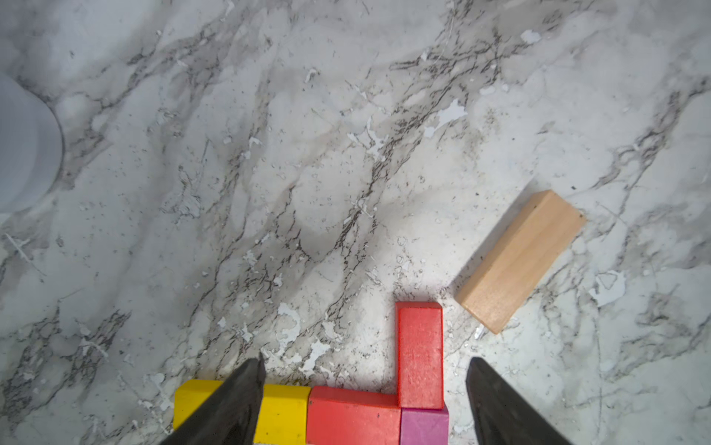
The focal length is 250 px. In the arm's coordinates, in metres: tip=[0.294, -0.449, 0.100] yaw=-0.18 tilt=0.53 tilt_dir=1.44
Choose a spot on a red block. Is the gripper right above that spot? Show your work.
Red block: pixel (420, 373)
Where the gripper would land: (362, 310)
Offset right in the picture ≈ 0.038 m
Offset up in the picture ≈ -0.034 m
Picture right, in the arm's axes = (cos(yaw), sin(yaw)) = (cos(-0.18), sin(-0.18)) = (0.984, -0.179)
Picture up, in the arm's axes = (-sin(yaw), cos(yaw)) = (0.179, 0.984)
Move = offset right * picture right + offset up * picture up = 0.038 * (0.984, -0.179) + (-0.034) * (0.179, 0.984) = (0.031, -0.040) m
Goal = tip + move = (0.294, -0.449) + (0.031, -0.040) = (0.325, -0.489) m
Distance to move = sqrt(0.031^2 + (-0.040)^2) = 0.051 m
Lined up (within 0.02 m)? 0.051 >= 0.02, so no
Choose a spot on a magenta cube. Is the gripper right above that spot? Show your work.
Magenta cube: pixel (426, 424)
Where the gripper would land: (362, 310)
Offset right in the picture ≈ 0.041 m
Offset up in the picture ≈ -0.064 m
Picture right, in the arm's axes = (cos(yaw), sin(yaw)) = (cos(-0.18), sin(-0.18)) = (0.984, -0.179)
Picture up, in the arm's axes = (-sin(yaw), cos(yaw)) = (0.179, 0.984)
Move = offset right * picture right + offset up * picture up = 0.041 * (0.984, -0.179) + (-0.064) * (0.179, 0.984) = (0.029, -0.070) m
Goal = tip + move = (0.294, -0.449) + (0.029, -0.070) = (0.323, -0.519) m
Distance to move = sqrt(0.029^2 + (-0.070)^2) = 0.076 m
Lined up (within 0.02 m)? 0.076 >= 0.02, so no
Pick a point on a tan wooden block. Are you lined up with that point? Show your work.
Tan wooden block: pixel (546, 224)
Where the gripper would land: (362, 310)
Offset right in the picture ≈ 0.116 m
Offset up in the picture ≈ 0.056 m
Picture right, in the arm's axes = (cos(yaw), sin(yaw)) = (cos(-0.18), sin(-0.18)) = (0.984, -0.179)
Picture up, in the arm's axes = (-sin(yaw), cos(yaw)) = (0.179, 0.984)
Move = offset right * picture right + offset up * picture up = 0.116 * (0.984, -0.179) + 0.056 * (0.179, 0.984) = (0.124, 0.034) m
Goal = tip + move = (0.294, -0.449) + (0.124, 0.034) = (0.418, -0.415) m
Distance to move = sqrt(0.124^2 + 0.034^2) = 0.129 m
Lined up (within 0.02 m)? 0.129 >= 0.02, so no
